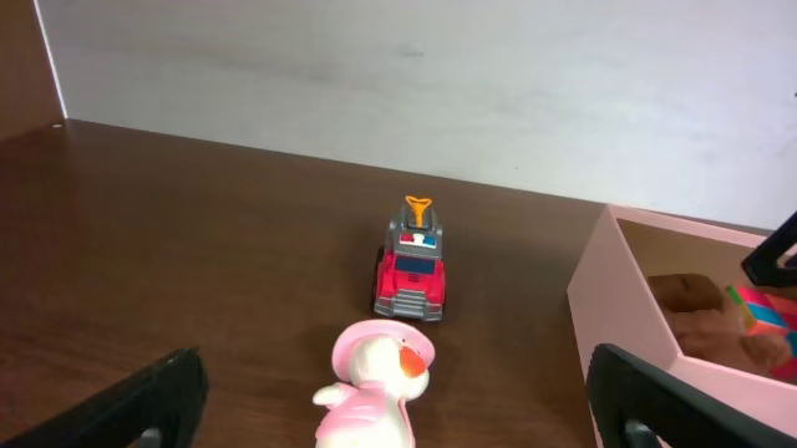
How far away along the pointing direction is the pink-hatted duck toy @ (382, 352) from the gripper fingertips? Round it.
Answer: 11 cm
How close are the fingertips to the truck, distance-wise? Round it.
Answer: 23 cm
sideways move needed to align with the pink-hatted duck toy @ (382, 352)? Round it.
Answer: left: 1 cm
Check: the brown toy @ (701, 315) lies to the left of the end effector?
Answer: no
How far forward, along the gripper's axis, is the brown toy @ (701, 315) from the tips of the jaws? Round it.
Answer: 18 cm
